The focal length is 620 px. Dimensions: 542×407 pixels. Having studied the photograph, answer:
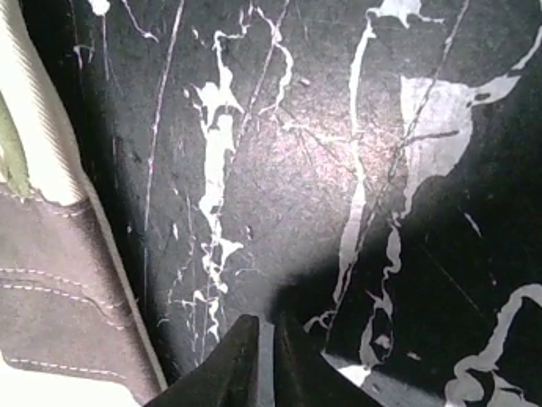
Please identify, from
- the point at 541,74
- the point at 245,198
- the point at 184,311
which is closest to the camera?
the point at 541,74

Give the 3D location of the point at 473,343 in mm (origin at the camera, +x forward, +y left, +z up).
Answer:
(118, -40, -27)

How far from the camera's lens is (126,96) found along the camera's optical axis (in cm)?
14.7

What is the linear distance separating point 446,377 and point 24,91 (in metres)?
0.116

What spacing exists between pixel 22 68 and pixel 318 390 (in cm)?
10.2

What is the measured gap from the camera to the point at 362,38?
0.104 metres

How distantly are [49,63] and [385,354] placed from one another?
0.109 m

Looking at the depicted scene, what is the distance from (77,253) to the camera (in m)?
0.170

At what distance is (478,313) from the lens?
11.5cm

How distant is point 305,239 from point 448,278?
0.032m

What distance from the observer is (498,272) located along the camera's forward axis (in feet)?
0.355

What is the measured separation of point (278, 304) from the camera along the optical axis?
0.147 meters

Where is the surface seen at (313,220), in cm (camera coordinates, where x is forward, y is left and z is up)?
(12.9, -0.9, -0.4)

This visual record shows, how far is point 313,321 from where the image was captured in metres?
0.143

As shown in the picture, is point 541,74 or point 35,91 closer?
point 541,74

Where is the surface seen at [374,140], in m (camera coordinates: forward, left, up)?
(0.112, -0.019, 0.011)

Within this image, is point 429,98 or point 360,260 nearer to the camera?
point 429,98

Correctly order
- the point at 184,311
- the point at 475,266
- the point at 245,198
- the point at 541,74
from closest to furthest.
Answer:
the point at 541,74 → the point at 475,266 → the point at 245,198 → the point at 184,311

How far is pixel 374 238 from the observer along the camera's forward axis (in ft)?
0.398

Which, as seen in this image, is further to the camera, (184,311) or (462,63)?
(184,311)

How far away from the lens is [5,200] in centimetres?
18.1

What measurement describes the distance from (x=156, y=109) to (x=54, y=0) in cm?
3.6

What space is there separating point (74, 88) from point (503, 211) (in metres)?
0.108
